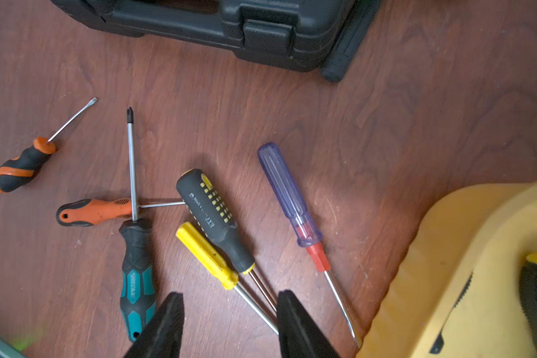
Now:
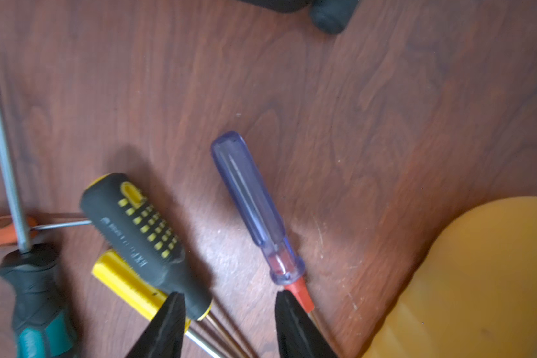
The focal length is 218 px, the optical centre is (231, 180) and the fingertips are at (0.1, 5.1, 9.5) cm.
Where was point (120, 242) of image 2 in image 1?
[199, 210]
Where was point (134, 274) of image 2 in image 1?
[202, 236]
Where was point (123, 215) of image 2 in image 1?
[202, 192]
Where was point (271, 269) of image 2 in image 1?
[297, 237]
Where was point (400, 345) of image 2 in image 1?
[402, 300]
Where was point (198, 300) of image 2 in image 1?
[245, 257]
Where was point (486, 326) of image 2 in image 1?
[443, 260]
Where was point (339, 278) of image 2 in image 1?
[351, 251]
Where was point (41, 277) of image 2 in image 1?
[143, 237]
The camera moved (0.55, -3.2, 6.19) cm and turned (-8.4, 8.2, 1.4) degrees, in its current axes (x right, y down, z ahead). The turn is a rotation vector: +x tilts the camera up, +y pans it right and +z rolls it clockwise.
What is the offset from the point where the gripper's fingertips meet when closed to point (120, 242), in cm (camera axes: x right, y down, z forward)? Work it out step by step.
In image 1: (199, 210)
Lens distortion: small
Without the rotation = (199, 210) rotated by (8.4, -8.2, -1.4) degrees = (167, 179)
Shift in y = 179 - 242 = -63 px
Pixels from centre = 179 - 180 = -1 px
Depth = (focal length * move down - pixels from centre * move ahead) / shift = (218 * (-3.2) - (-1) * 6.19) / (-63) = (-697.6 - (-6.19)) / (-63) = -691.41 / (-63) = 11.0 cm
Right of the camera ≈ -5.6 cm
Down from the camera ≈ 2.9 cm
Offset = (right, down, depth) - fingertips = (-5.6, 2.9, 11.0) - (0.1, 5.1, 9.5) = (-5.7, -2.2, 1.5) cm
Would closing now pinch that exact spot? no
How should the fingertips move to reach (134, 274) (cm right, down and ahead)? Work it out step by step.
In image 1: (202, 236)
Lens distortion: small
Without the rotation = (202, 236) rotated by (8.4, -8.2, -1.4) degrees = (172, 205)
Shift in y = 205 - 274 = -69 px
Pixels from centre = 205 - 180 = 25 px
Depth = (focal length * move down - pixels from centre * move ahead) / shift = (218 * (-3.2) - 25 * 6.19) / (-69) = (-697.6 - 154.75) / (-69) = -852.35 / (-69) = 12.4 cm
Right of the camera ≈ -5.5 cm
Down from the camera ≈ 4.9 cm
Offset = (right, down, depth) - fingertips = (-5.5, 4.9, 12.4) - (0.1, 5.1, 9.5) = (-5.6, -0.2, 2.9) cm
Would closing now pinch that exact spot? no
